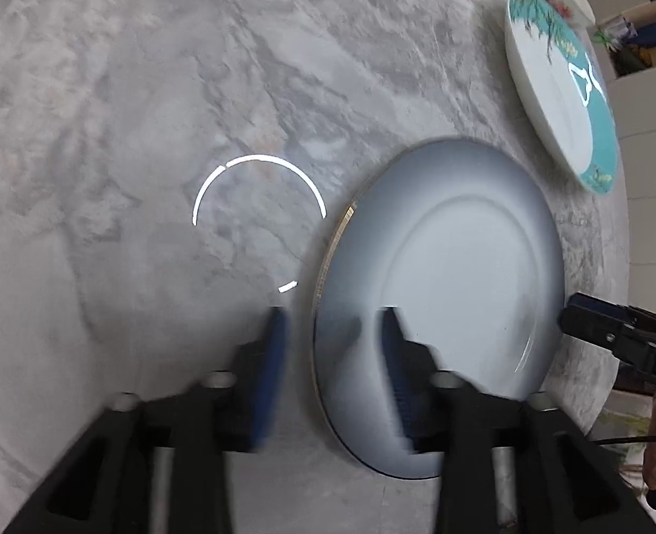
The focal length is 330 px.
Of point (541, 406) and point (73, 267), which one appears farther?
point (73, 267)

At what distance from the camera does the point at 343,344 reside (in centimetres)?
13.3

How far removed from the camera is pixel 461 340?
6.28 inches

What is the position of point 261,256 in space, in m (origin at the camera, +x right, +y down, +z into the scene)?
(-0.032, -0.005, 0.156)

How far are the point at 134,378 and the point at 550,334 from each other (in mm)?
259

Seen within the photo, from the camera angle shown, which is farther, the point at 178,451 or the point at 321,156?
the point at 321,156

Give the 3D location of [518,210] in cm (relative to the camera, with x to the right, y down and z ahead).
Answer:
(11.2, -3.1, 16.9)

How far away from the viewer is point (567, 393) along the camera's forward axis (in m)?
0.278

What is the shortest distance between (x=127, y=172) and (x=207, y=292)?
0.227 feet

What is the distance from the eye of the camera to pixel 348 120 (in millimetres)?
170

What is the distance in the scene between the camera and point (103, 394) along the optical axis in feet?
0.409

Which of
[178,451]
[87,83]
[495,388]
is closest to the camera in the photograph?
[178,451]

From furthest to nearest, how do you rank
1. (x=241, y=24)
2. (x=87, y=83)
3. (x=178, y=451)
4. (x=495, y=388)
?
(x=495, y=388) → (x=241, y=24) → (x=87, y=83) → (x=178, y=451)

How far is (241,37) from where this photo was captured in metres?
0.146

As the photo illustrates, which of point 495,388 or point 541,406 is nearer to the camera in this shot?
point 541,406

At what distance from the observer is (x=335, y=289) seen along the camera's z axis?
132 millimetres

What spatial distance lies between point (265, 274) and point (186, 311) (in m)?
0.042

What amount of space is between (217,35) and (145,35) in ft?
0.139

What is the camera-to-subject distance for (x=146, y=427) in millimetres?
67

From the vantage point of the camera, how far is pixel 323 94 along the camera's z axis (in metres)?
0.165

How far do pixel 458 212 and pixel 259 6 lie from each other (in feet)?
0.549

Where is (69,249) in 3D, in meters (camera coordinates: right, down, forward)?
(-0.120, -0.005, 0.118)

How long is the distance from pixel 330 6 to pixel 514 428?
0.771 ft
